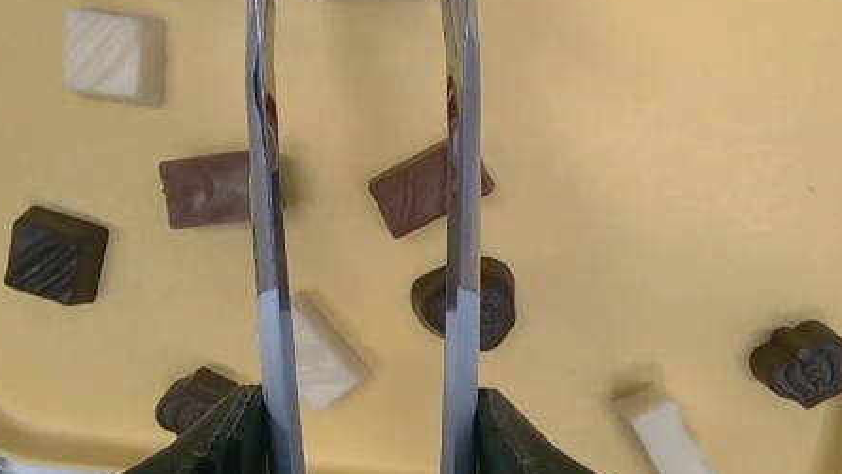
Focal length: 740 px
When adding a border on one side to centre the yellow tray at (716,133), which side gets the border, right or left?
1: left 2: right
2
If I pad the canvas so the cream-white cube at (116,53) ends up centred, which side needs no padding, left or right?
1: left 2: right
2
